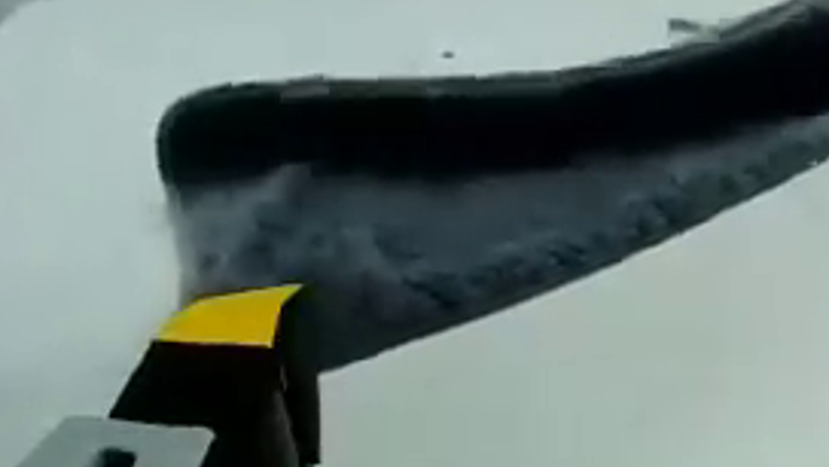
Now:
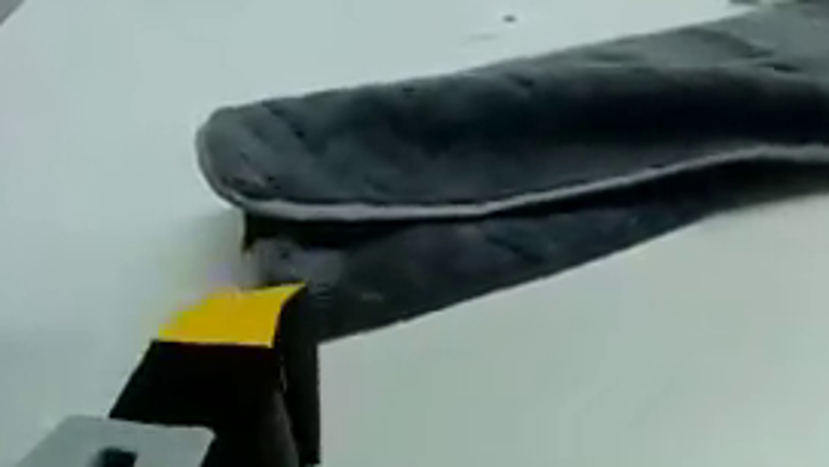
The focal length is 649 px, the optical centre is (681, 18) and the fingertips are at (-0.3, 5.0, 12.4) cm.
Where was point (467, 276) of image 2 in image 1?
[451, 299]
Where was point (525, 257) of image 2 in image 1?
[508, 278]
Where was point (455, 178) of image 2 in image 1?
[430, 198]
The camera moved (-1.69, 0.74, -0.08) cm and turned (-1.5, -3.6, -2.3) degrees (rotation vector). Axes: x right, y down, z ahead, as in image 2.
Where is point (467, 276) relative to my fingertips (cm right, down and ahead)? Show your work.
Match in image 1: (451, 299)
Lens distortion: too large to triangulate
Estimated depth ~ 18.8 cm
Right of the camera ~ -6.9 cm
Down from the camera ~ 8.3 cm
Offset = (right, down, depth) - fingertips = (-6.9, 8.3, 18.8) - (-0.3, 5.0, 12.4) = (-6.6, 3.3, 6.4) cm
Between the fingers? no
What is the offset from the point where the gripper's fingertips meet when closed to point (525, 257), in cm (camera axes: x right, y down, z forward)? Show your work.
Match in image 1: (508, 278)
Lens distortion: too large to triangulate
Estimated depth ~ 19.8 cm
Right of the camera ~ -5.1 cm
Down from the camera ~ 7.8 cm
Offset = (right, down, depth) - fingertips = (-5.1, 7.8, 19.8) - (-0.3, 5.0, 12.4) = (-4.8, 2.8, 7.4) cm
Between the fingers? no
